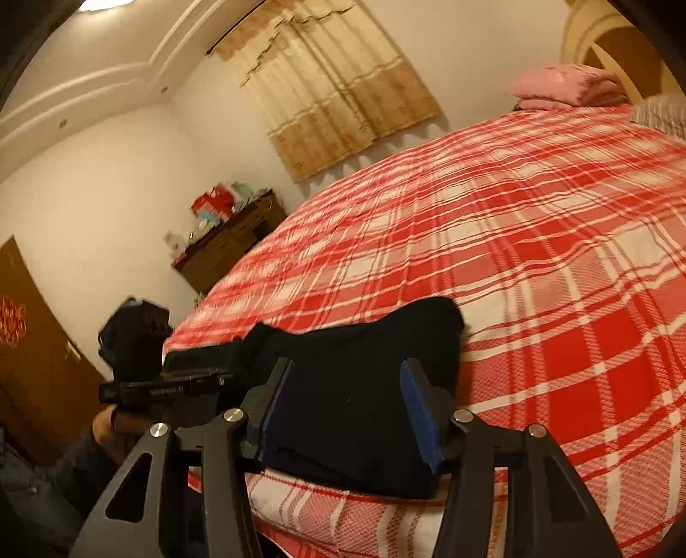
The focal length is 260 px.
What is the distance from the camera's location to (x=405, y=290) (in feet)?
0.926

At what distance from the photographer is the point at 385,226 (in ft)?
1.567

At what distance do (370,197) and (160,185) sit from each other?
8.113 feet

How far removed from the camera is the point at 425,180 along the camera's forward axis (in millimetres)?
585

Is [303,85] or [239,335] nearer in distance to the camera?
[239,335]

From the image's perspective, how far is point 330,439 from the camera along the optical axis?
163 mm

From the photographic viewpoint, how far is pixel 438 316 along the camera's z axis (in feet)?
0.613

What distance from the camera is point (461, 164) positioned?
22.18 inches

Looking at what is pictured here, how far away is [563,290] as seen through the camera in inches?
5.80

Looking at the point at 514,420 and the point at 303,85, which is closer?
the point at 514,420

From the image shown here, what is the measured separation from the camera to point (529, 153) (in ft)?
1.326

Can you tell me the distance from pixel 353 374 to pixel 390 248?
0.247 metres

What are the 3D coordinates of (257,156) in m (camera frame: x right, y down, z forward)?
(-0.926, -1.469, 2.387)

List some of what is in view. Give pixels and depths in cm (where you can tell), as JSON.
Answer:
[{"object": "dresser", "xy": [227, 245], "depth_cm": 199.3}, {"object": "pants", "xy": [386, 339]}, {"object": "brown door", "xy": [26, 326]}]

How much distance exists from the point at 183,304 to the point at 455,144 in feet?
7.695

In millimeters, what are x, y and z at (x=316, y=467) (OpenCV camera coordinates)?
(-20, 118, 154)

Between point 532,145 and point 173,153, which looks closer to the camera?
point 532,145

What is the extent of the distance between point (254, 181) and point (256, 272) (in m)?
2.339
